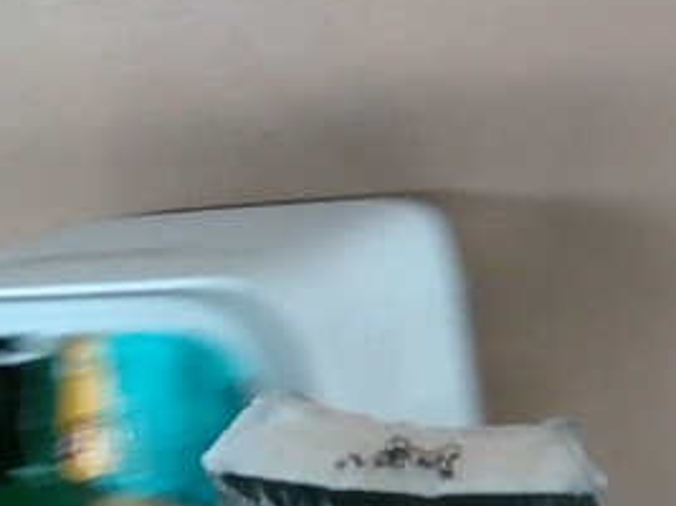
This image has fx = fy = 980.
Question: Quick sanity check: point x=451, y=327 more than 500 millimeters out from the camera? Format: JSON
Answer: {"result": false}

Question: Depth reading at point x=639, y=26? (Unit: mm) A rough figure will do. Format: JSON
Answer: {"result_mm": 262}

Question: Are the camera and point x=525, y=444 separated by more than 58 millimeters? Format: JSON
Answer: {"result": true}

Question: Can you tell how far point x=662, y=261 is from the camera? (Unit: mm) A rough figure will do. Format: JSON
Answer: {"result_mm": 277}

Question: How far does point x=568, y=312 lie from the point of view of this shot? (Unit: mm) A rough figure will do. Format: JSON
Answer: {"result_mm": 293}

Question: How far is point x=125, y=208 beyond point x=515, y=469 as seen from the camera? (Unit: mm) A rough figure will do. Format: JSON
Answer: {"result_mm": 223}

Question: How far does point x=662, y=261 sit from point x=525, y=444? (Unit: mm) A rough figure will do. Format: JSON
Answer: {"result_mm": 162}

